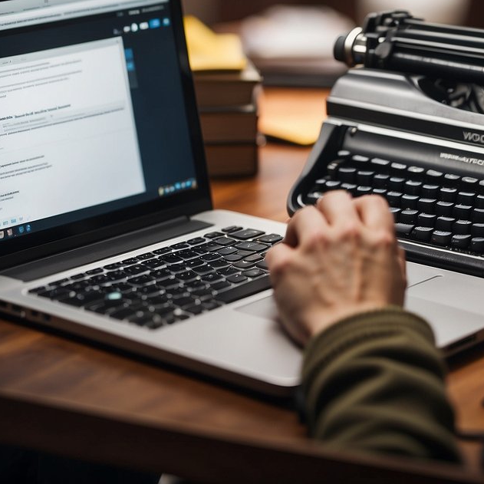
**Question:** How far is the typewriter keyboard at pixel (468, 209) from me, looking through this camera (cm)? A rough figure will do.
**Answer:** 106 cm

